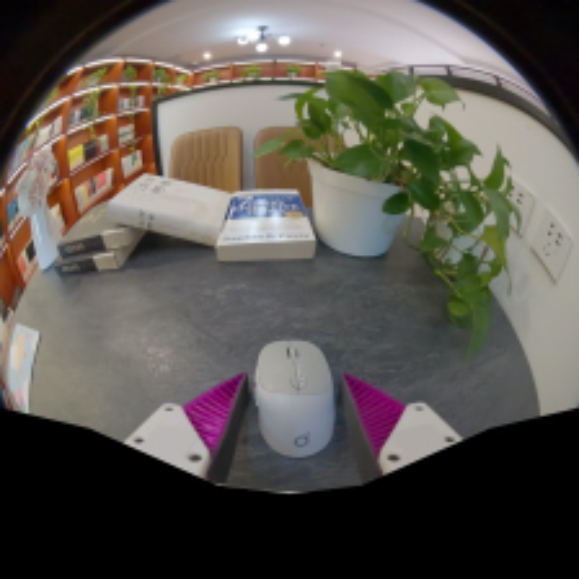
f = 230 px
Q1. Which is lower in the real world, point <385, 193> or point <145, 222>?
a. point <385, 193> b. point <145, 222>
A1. b.

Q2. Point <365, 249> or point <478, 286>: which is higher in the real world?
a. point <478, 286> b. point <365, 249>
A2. a.

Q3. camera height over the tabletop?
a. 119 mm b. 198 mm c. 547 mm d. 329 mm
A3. b.

